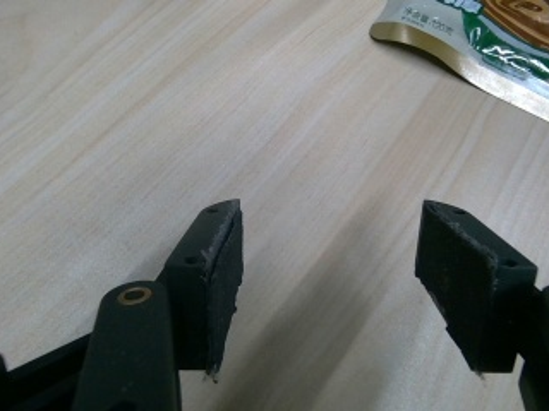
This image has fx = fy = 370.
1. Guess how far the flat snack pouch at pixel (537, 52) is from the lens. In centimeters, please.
Approx. 16 centimeters
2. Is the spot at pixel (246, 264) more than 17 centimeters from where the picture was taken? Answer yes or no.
No
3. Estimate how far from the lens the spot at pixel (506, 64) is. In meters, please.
Approx. 0.16 meters
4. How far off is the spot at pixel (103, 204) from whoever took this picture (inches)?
Approx. 5 inches
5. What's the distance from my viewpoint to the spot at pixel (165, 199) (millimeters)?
Approx. 131 millimeters
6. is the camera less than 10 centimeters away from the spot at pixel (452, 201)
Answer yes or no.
No
